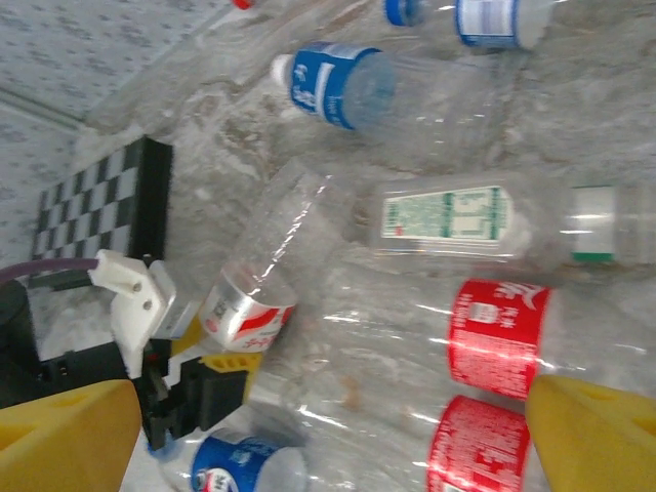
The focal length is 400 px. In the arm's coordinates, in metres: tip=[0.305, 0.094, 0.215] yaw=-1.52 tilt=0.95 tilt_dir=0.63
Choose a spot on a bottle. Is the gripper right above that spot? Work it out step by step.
Bottle: pixel (432, 110)
Going straight down, the gripper lands at: (503, 380)
Error right in the image ≈ -0.037 m
Error up in the image ≈ 0.202 m
Image right, in the arm's axes = (cos(yaw), sin(yaw)) = (cos(-1.52), sin(-1.52)) = (0.051, -0.999)
Image up, in the arm's axes = (-sin(yaw), cos(yaw)) = (0.999, 0.051)
Move = error right × image right + error up × image up = -0.037 × (0.051, -0.999) + 0.202 × (0.999, 0.051) = (0.200, 0.047) m
Target = tip + move = (0.305, 0.094) + (0.200, 0.047) = (0.505, 0.141) m
Length of the move = √(0.200² + 0.047²) = 0.205 m
Lined up (within 0.02 m)? 0.205 ≥ 0.02, so no
